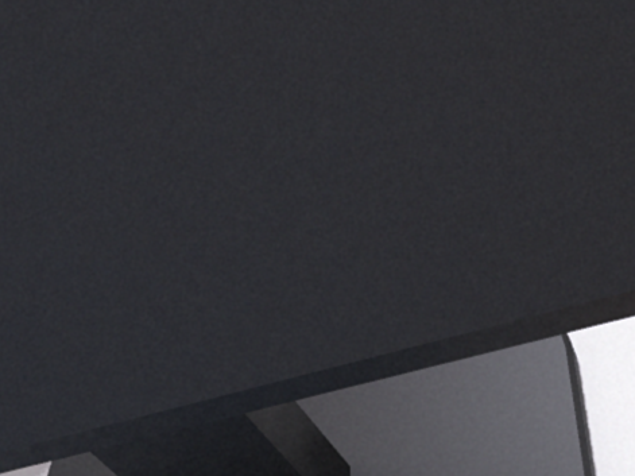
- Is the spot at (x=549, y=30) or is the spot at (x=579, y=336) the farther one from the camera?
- The farther one is the spot at (x=579, y=336).
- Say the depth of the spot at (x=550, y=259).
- It's roughly 287 millimetres from the lens.
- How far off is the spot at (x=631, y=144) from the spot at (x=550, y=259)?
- About 39 millimetres apart.
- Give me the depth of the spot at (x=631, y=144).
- Approximately 259 millimetres.
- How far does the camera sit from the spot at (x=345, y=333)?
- Estimated at 310 millimetres.
